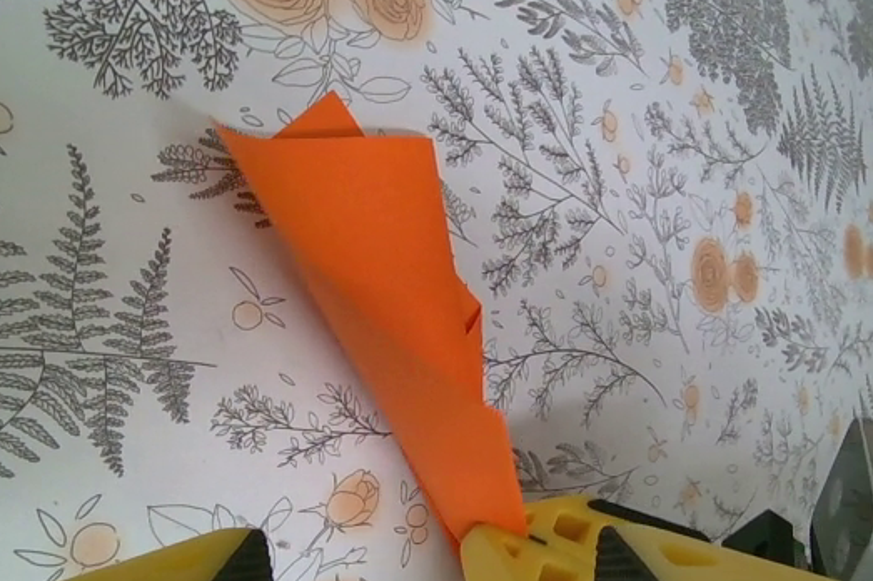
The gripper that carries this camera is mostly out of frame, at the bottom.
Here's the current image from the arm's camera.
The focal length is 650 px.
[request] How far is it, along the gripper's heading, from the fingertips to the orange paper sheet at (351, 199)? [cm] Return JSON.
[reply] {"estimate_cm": 9.1}
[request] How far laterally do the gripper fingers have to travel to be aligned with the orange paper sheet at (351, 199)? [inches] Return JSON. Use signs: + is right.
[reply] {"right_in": -0.8}
